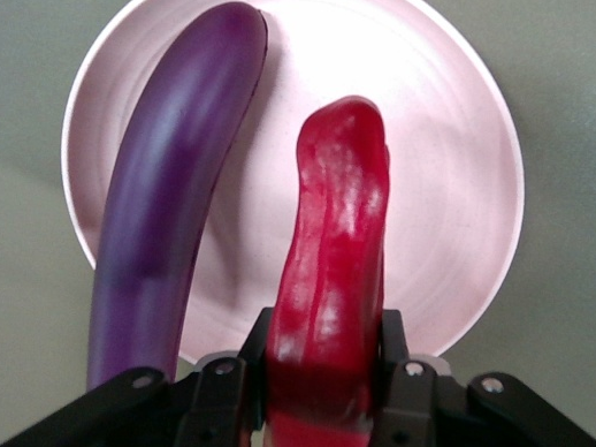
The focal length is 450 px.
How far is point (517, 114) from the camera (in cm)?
19.4
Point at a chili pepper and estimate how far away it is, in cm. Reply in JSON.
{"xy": [327, 315], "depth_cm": 11.9}
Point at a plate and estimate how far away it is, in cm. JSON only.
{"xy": [350, 33], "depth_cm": 18.0}
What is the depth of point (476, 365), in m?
0.237
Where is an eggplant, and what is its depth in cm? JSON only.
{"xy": [201, 84], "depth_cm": 16.3}
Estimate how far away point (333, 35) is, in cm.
18.1
